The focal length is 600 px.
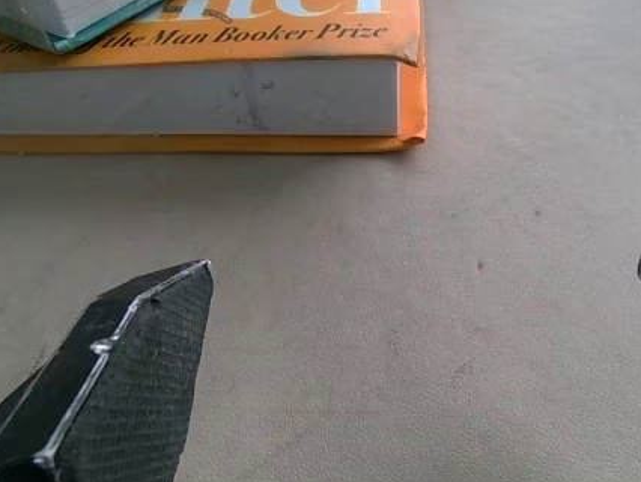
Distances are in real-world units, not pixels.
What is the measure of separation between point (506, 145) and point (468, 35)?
59 millimetres

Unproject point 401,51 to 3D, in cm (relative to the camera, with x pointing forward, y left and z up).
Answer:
(14.1, -2.0, 4.6)

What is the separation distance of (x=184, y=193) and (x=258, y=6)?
2.17 inches

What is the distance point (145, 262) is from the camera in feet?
0.482

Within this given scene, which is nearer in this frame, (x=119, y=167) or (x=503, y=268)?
(x=503, y=268)

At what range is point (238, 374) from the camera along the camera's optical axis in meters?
0.126

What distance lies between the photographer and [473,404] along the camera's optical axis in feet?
0.384

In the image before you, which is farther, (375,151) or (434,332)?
(375,151)

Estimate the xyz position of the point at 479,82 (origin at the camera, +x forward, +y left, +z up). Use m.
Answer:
(0.184, -0.051, 0.051)

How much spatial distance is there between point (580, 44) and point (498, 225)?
0.300 ft

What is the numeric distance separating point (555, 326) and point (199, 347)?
76 mm

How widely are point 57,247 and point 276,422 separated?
2.90 inches

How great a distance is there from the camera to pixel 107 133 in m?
0.171

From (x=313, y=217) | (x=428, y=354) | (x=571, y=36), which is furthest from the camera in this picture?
(x=571, y=36)

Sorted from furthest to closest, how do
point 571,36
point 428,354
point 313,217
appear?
point 571,36 → point 313,217 → point 428,354

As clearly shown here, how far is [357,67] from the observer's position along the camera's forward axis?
14.5 cm

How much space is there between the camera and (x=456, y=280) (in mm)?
136

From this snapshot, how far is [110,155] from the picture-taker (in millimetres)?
173

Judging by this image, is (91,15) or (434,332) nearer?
(434,332)

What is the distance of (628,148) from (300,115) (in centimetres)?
9.3

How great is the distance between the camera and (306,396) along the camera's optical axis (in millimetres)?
121

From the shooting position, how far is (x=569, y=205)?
5.82 inches

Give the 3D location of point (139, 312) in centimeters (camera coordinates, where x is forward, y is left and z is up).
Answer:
(7.7, 2.3, -0.9)
